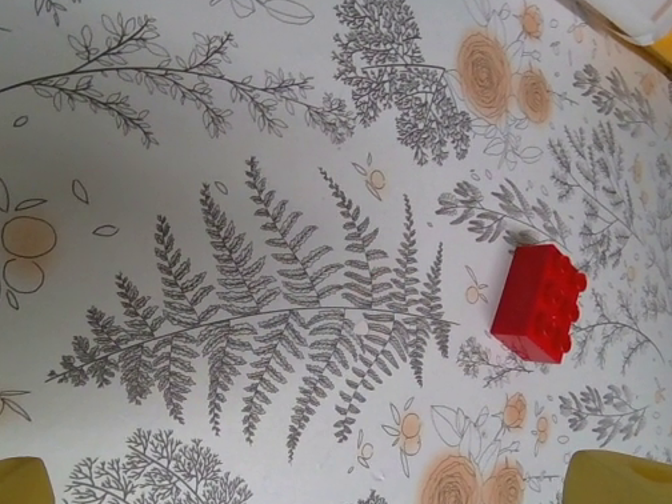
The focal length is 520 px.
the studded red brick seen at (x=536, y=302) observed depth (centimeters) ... 23
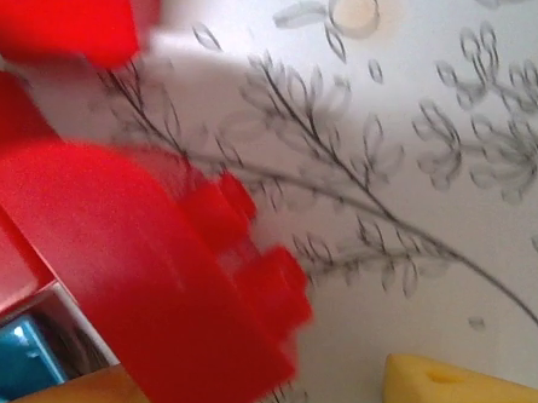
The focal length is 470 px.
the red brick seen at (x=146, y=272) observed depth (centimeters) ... 6
